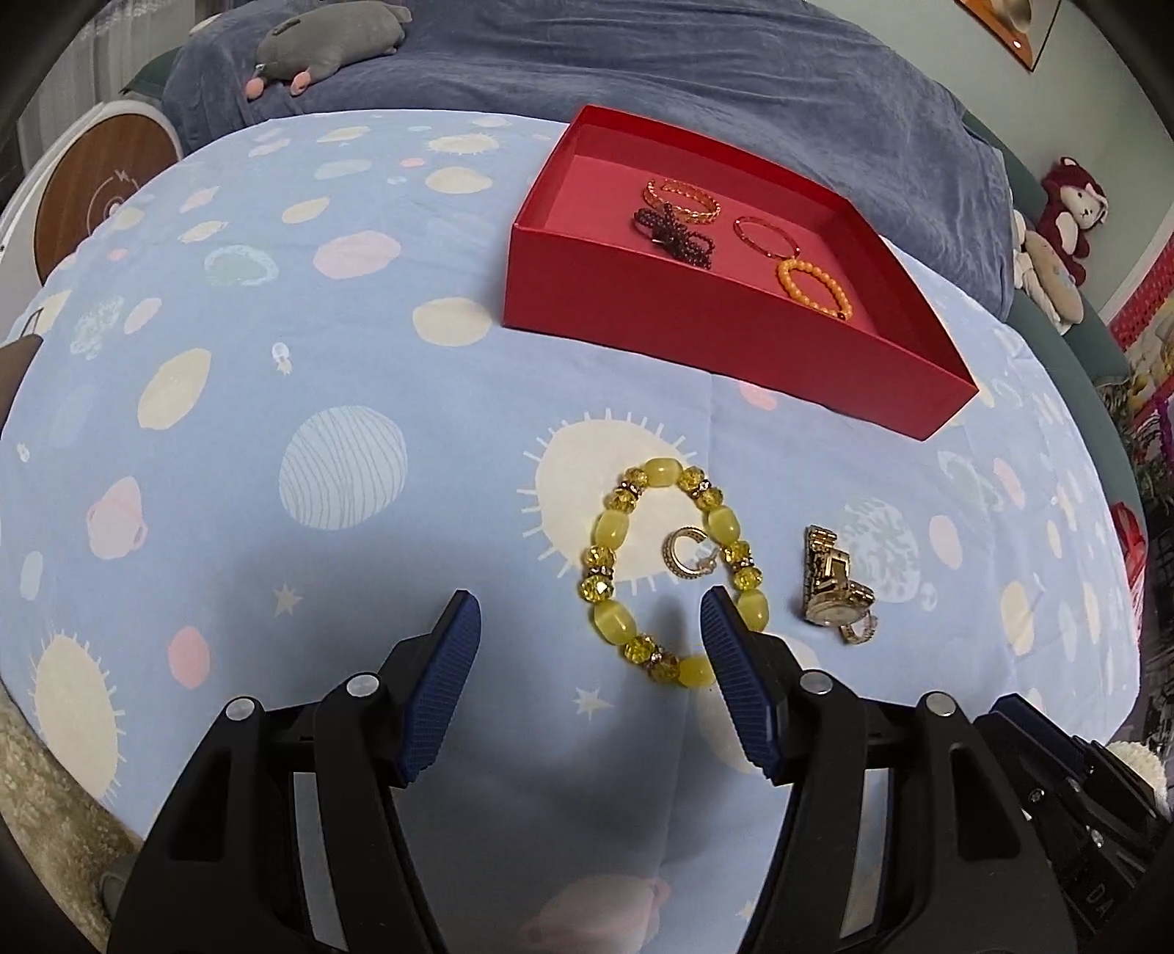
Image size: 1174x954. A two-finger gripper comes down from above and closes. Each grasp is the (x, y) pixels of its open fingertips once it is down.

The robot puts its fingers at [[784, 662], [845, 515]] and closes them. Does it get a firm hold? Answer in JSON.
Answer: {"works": true}

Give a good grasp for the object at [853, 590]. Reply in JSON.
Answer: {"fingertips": [[817, 656], [842, 528]]}

